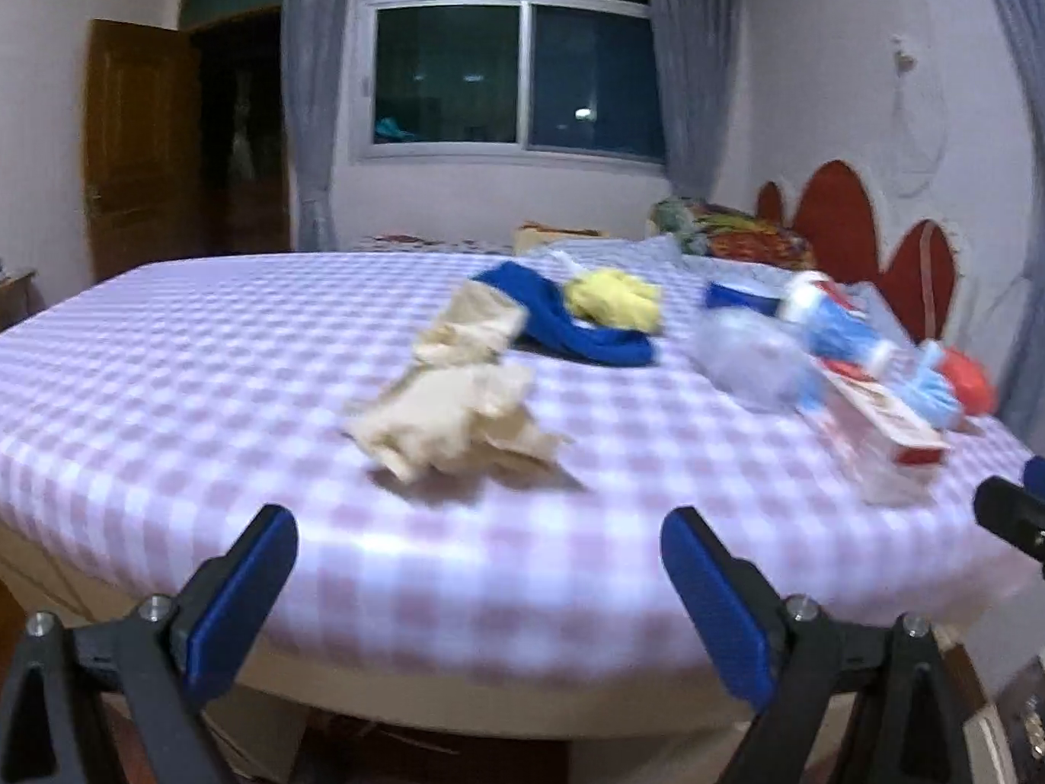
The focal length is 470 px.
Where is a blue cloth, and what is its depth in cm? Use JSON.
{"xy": [616, 347], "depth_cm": 30.4}
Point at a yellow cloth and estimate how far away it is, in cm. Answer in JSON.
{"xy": [608, 296], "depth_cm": 34.5}
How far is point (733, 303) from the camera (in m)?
0.314
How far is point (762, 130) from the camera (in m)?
1.785
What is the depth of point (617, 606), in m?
0.143
